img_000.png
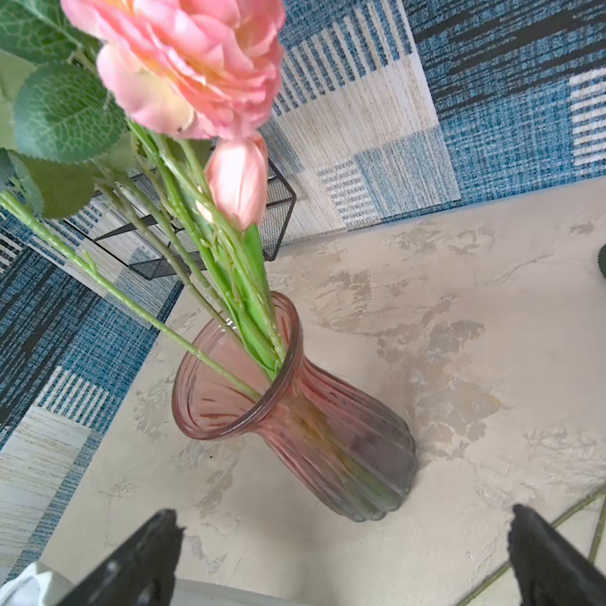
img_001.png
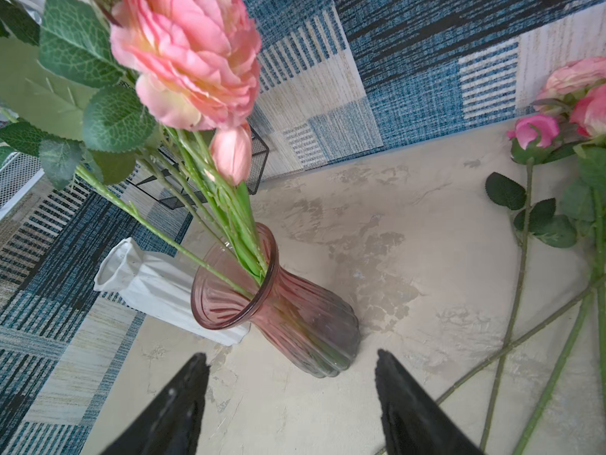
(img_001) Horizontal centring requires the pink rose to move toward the right.
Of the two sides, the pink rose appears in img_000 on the left.
